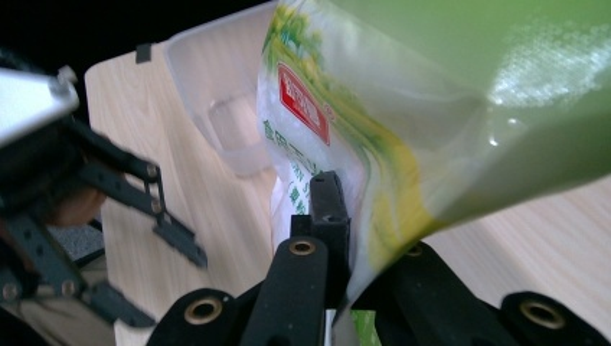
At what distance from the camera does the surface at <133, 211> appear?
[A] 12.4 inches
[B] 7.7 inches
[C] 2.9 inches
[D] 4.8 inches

[A]

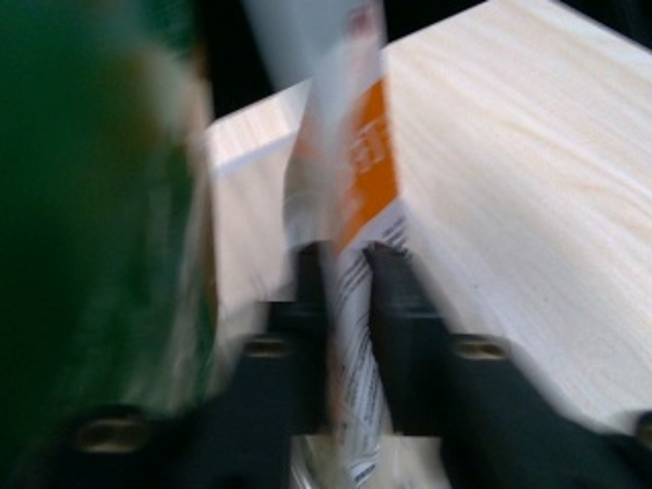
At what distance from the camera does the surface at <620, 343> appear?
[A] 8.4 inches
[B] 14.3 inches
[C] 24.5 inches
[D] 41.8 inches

[A]

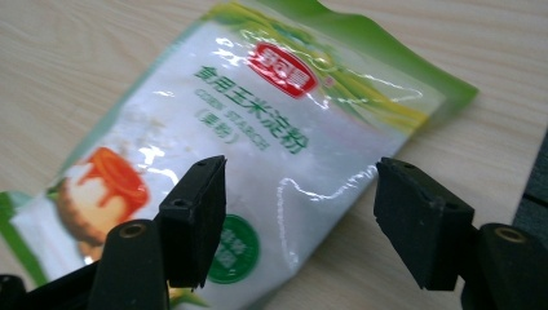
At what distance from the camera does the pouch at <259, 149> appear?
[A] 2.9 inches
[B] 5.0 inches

[B]

